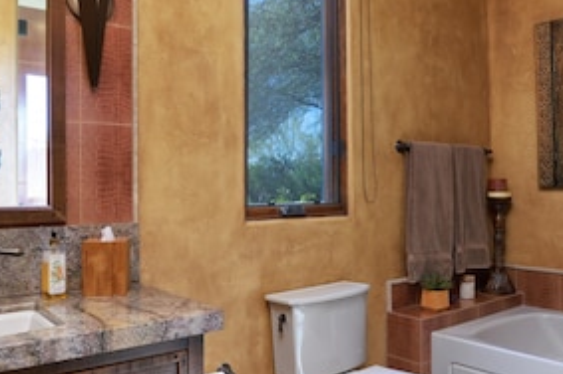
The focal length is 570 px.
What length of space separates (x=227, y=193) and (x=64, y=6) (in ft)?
2.87

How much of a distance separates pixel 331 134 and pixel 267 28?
0.57 metres

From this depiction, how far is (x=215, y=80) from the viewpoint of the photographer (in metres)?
2.17

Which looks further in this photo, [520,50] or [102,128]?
[520,50]

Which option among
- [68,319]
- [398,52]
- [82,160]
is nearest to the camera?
[68,319]

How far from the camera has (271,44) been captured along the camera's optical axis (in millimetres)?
2444

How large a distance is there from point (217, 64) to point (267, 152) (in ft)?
1.46

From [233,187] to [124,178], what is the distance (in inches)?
18.2

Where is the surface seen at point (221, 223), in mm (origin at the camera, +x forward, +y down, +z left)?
(2182, 141, 233)

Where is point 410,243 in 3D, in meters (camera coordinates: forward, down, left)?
(2.85, 0.28, -0.65)

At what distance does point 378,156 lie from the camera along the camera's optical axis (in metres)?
2.77

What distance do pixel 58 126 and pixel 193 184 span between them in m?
0.53

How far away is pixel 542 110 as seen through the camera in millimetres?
3188

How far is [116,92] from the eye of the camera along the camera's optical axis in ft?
6.24

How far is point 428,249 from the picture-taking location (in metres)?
2.90

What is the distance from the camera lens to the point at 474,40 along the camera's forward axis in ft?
10.9

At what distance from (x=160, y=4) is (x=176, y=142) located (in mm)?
496

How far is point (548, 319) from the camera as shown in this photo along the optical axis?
3026 mm

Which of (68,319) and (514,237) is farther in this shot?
(514,237)

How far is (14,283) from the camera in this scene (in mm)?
1665

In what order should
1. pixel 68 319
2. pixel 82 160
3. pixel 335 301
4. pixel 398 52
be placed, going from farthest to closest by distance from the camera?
1. pixel 398 52
2. pixel 335 301
3. pixel 82 160
4. pixel 68 319

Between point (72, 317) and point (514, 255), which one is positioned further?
point (514, 255)

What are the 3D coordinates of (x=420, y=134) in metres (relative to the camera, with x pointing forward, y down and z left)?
(2.98, -0.28, -0.73)
